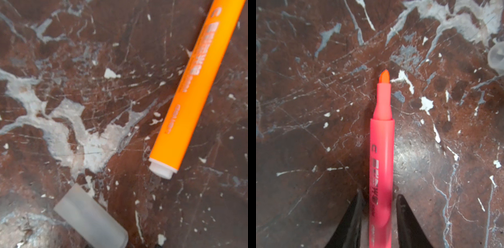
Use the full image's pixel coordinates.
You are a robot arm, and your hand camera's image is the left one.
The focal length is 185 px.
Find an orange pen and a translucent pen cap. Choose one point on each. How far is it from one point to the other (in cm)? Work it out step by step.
Orange pen: at (197, 78), depth ≈ 9.0 cm
Translucent pen cap: at (91, 223), depth ≈ 9.7 cm
Difference across the image ≈ 8.7 cm
Depth difference = 9.7 - 9.0 = 0.7 cm
Distance = sqrt(difference across the image^2 + depth difference^2) = sqrt(8.7^2 + 0.7^2) = 8.7 cm
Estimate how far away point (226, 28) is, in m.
0.09
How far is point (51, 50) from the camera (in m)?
0.10
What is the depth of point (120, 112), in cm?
10.0
